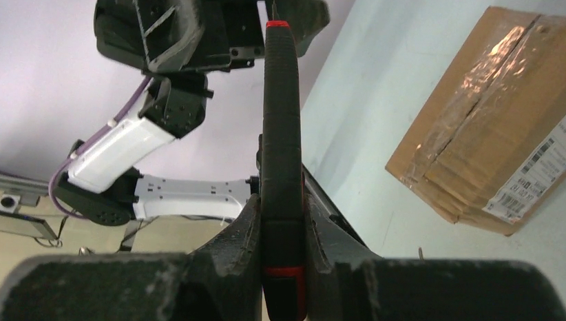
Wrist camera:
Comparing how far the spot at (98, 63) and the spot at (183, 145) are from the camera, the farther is the spot at (183, 145).
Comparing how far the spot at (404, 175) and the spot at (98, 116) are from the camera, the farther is the spot at (98, 116).
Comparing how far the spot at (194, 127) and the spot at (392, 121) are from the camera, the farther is the spot at (392, 121).
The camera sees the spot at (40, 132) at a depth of 687 millimeters.
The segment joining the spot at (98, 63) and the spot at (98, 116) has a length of 126 millimeters.
